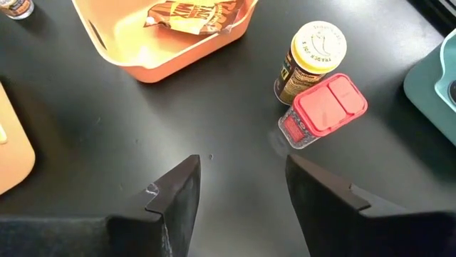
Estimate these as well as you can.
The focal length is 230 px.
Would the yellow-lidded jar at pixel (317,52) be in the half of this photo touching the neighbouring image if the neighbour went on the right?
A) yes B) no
A
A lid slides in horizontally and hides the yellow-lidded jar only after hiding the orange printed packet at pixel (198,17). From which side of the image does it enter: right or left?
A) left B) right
A
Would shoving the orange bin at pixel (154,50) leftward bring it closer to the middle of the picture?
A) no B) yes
A
